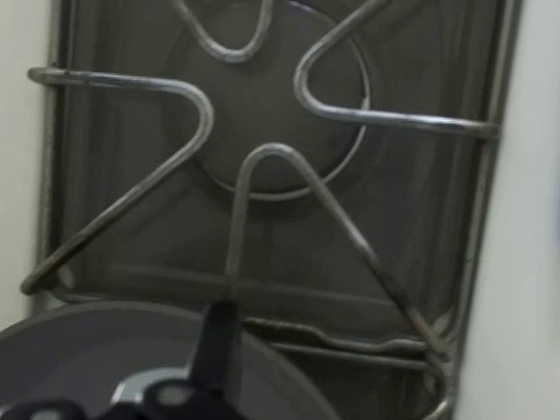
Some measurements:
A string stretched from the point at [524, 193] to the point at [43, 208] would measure 24cm.
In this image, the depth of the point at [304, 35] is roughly 34cm.
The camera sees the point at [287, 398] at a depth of 28cm.
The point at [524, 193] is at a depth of 33cm.
